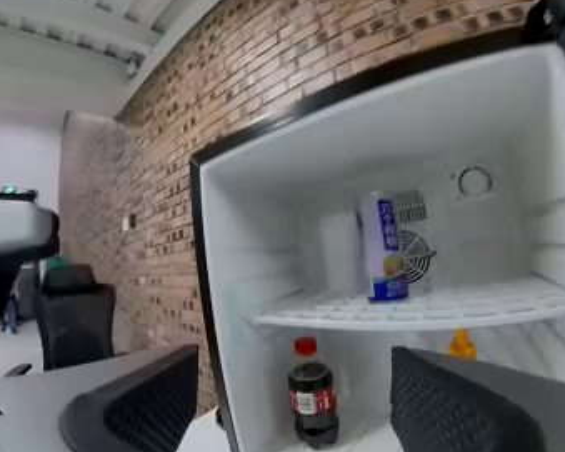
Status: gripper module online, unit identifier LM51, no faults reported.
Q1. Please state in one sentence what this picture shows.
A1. The picture shows the open interior of a small white refrigerator holding a few items, with a brick wall beside it and two dark gripper fingers in the foreground.

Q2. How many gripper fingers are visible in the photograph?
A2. Two gripper fingers.

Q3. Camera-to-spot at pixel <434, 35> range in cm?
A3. 52.8cm

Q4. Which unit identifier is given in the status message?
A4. The unit identifier given is LM51.

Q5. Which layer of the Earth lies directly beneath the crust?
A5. The mantle.

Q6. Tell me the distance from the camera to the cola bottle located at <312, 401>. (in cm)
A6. 28.4cm

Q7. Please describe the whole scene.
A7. An open white refrigerator with a wire shelf stands in front of a brick wall, with a blue and white package on the shelf and a dark bottle with a red cap below it. A dark office chair is visible in the background on the left. Two dark, textured gripper fingers extend into the lower part of the view.

